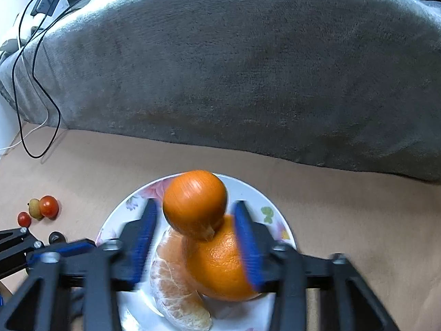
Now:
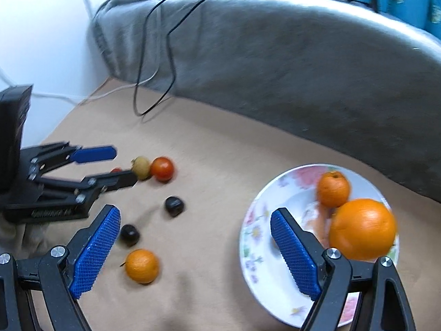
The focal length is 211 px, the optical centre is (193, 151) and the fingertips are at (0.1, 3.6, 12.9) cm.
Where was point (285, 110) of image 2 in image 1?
[142, 119]
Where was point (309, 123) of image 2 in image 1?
[171, 126]
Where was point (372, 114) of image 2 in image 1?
[229, 94]
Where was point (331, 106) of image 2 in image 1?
[176, 103]
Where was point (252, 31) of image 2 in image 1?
[77, 53]
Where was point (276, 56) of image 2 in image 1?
[104, 70]
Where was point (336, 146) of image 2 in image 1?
[212, 143]
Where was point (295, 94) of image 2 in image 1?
[138, 102]
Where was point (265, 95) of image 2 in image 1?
[119, 110]
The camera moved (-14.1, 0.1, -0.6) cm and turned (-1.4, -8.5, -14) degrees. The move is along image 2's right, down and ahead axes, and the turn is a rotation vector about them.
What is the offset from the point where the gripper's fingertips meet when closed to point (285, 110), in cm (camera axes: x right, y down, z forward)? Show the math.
Match in image 1: (142, 119)
Lens distortion: too large to triangulate
Estimated depth ≈ 26.8 cm
Right of the camera ≈ 12.7 cm
Down from the camera ≈ -5.8 cm
Offset = (right, down, depth) - fingertips = (12.7, -5.8, 26.8) - (0.1, 3.6, 12.9) = (12.6, -9.4, 13.9) cm
Between the fingers? no
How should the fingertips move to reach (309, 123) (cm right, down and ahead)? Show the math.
Match in image 1: (171, 126)
Lens distortion: too large to triangulate
Estimated depth ≈ 25.5 cm
Right of the camera ≈ 15.9 cm
Down from the camera ≈ -3.9 cm
Offset = (right, down, depth) - fingertips = (15.9, -3.9, 25.5) - (0.1, 3.6, 12.9) = (15.8, -7.5, 12.6) cm
Between the fingers? no
